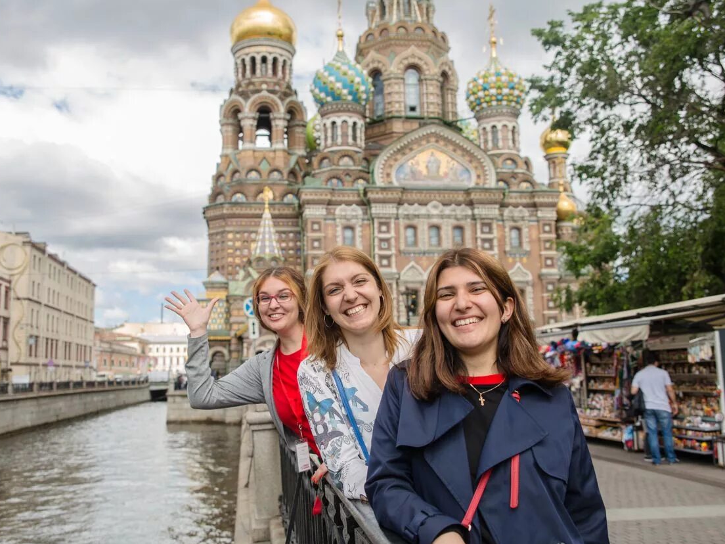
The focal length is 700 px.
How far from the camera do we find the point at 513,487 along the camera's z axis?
6.74 feet

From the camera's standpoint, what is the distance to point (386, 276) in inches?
1407

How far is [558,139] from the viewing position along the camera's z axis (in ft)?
153

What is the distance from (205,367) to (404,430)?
173 cm

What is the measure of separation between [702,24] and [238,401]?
41.1 feet

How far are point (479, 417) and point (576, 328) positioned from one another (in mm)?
12012

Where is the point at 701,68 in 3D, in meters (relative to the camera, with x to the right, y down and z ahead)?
(6.59, -3.95, 13.76)

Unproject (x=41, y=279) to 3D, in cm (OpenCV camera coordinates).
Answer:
(-2071, 48, 4472)

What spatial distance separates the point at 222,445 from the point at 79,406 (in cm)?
1682

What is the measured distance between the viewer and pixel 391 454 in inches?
87.2

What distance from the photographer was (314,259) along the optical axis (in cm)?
3779

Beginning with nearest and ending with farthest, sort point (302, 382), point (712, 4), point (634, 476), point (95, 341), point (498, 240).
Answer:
point (302, 382) → point (634, 476) → point (712, 4) → point (498, 240) → point (95, 341)

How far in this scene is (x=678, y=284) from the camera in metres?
18.7

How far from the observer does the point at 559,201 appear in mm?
43002

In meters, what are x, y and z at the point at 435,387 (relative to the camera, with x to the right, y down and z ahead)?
(0.23, 0.37, 2.24)

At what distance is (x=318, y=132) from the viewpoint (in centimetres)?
4725

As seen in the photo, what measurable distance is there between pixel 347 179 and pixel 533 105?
22991 mm

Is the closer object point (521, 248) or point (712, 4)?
point (712, 4)

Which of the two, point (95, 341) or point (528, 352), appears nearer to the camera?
point (528, 352)

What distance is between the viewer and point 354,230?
38135mm

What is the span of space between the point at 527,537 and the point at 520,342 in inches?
25.5

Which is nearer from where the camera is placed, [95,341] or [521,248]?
[521,248]

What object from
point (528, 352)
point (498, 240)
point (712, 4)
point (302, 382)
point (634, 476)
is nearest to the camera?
point (528, 352)
